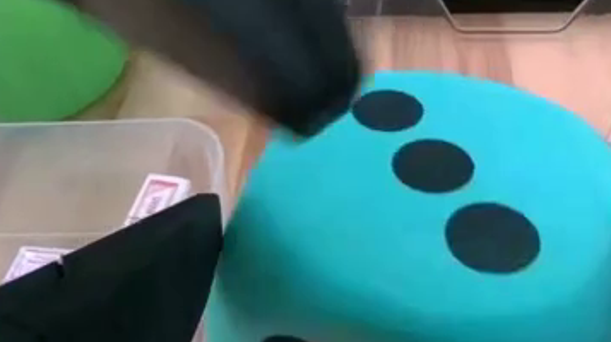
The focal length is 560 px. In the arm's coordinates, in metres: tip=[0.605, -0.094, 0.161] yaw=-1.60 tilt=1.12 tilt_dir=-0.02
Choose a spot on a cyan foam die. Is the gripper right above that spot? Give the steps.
Cyan foam die: at (425, 240)
Spot straight below the gripper: (427, 216)
Gap right in the image ≈ -0.001 m
Gap up in the image ≈ -0.011 m
Image right, in the arm's axes = (cos(yaw), sin(yaw)) = (cos(-1.60), sin(-1.60)) = (-0.029, -1.000)
Image up, in the arm's axes = (-sin(yaw), cos(yaw)) = (1.000, -0.029)
Move = gap right * image right + gap up * image up = -0.001 * (-0.029, -1.000) + (-0.011) * (1.000, -0.029) = (-0.011, 0.001) m
Target = tip + move = (0.605, -0.094) + (-0.011, 0.001) = (0.594, -0.093) m
Length of the move = sqrt((-0.011)^2 + 0.001^2) = 0.011 m
Lined up (within 0.02 m)? 0.011 < 0.02, so yes
